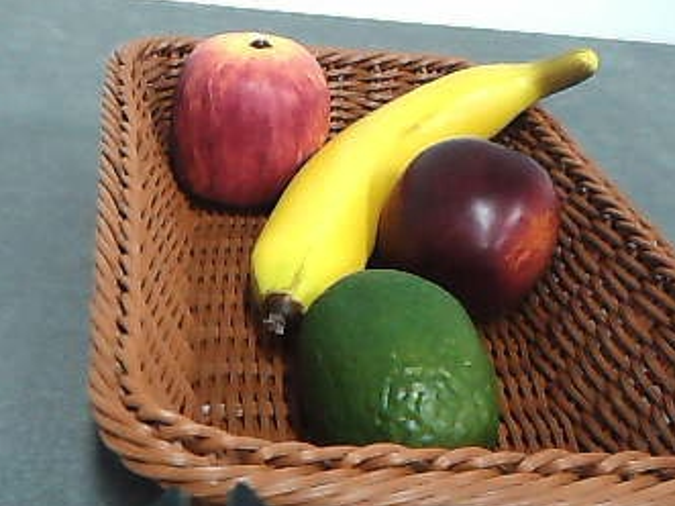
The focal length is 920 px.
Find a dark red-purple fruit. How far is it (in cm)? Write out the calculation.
Pixel: (474, 219)
Opposite edges: (401, 186), (549, 259)
Apparent size = √((549 - 401)² + (259 - 186)²) = 165 px
Physical size ≈ 5.9 cm
Distance = focal length · physical size / apparent size = 920 · 5.9 / 165 = 32.9 cm
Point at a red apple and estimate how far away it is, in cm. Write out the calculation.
Pixel: (249, 115)
Opposite edges: (251, 33), (251, 207)
Apparent size = 207 - 33 = 174 px
Physical size ≈ 7.4 cm
Distance = focal length · physical size / apparent size = 920 · 7.4 / 174 = 39.1 cm
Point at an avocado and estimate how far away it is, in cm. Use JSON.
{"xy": [398, 362], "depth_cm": 25.1}
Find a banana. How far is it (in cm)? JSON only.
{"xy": [378, 168], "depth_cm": 37.1}
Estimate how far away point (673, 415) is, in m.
0.280
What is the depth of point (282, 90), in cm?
38.1
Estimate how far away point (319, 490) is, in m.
0.210
